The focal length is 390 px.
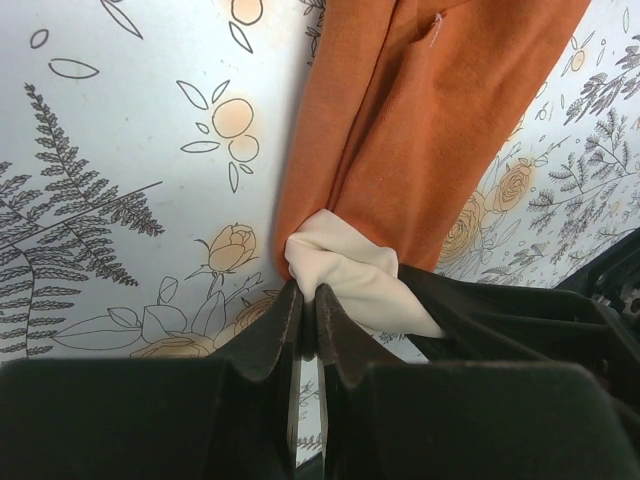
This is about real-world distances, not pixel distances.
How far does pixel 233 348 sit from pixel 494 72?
0.434ft

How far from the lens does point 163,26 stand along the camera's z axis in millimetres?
97

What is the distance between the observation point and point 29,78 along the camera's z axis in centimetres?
8.8

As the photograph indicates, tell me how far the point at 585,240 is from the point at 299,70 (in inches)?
10.49

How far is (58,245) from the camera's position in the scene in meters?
0.107

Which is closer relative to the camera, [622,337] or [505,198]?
[622,337]

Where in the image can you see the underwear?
(419, 130)

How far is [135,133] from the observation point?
4.11 inches

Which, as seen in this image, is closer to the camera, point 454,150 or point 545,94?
point 454,150

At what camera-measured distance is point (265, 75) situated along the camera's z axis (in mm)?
115

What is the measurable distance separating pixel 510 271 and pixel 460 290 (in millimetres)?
101

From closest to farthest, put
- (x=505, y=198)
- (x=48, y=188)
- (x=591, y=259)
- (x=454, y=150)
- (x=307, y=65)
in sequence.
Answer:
(x=48, y=188), (x=307, y=65), (x=454, y=150), (x=505, y=198), (x=591, y=259)

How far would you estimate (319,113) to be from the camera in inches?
4.83

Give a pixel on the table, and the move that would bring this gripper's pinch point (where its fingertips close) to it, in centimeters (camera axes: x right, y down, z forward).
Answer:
[120,130], offset (-4.9, -4.8, -4.7)

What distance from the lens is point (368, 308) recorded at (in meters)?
0.151

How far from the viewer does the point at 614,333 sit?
0.438 feet

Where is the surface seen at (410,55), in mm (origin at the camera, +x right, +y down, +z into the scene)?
(32, -62, 128)

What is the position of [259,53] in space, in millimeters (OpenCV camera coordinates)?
(-15, -54, 111)
